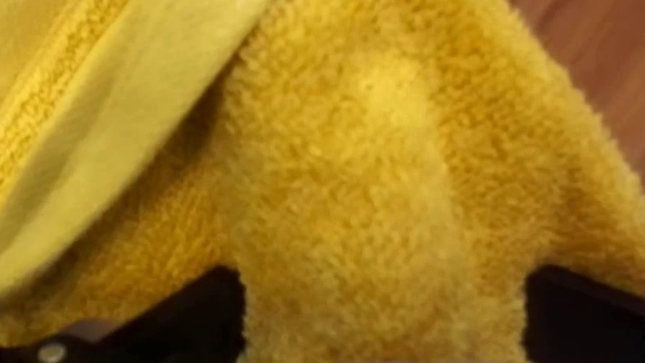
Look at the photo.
### How far does pixel (x=164, y=332) sit from pixel (x=235, y=32), in millimetres?
61

### Tell me by how much pixel (x=283, y=81) is farther from the camera than pixel (x=41, y=348). (in millimetres)
28

### Pixel (x=164, y=332) is how far from the camera, in millimetres?
102

### Work out whether pixel (x=235, y=32) or pixel (x=526, y=296) is the more distant one.
pixel (x=526, y=296)

### From the camera, how far is pixel (x=303, y=169), in millimetres?
127

### Work out how far pixel (x=172, y=177) is from the camera's viewpoint. (in millimetres)
132

### So how far is pixel (x=283, y=81) from pixel (x=303, y=169), in millimetres?
19

